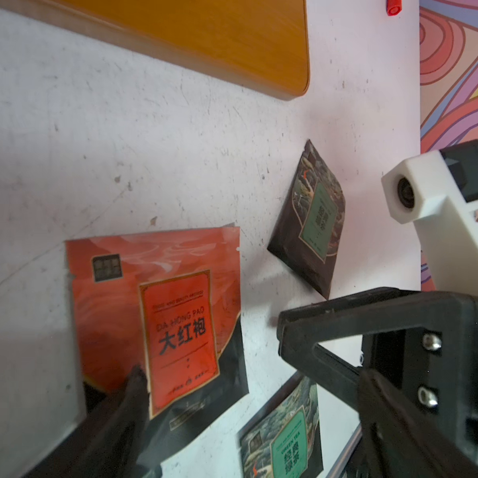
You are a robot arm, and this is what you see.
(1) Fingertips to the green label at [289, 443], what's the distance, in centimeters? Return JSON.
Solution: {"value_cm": 11.9}
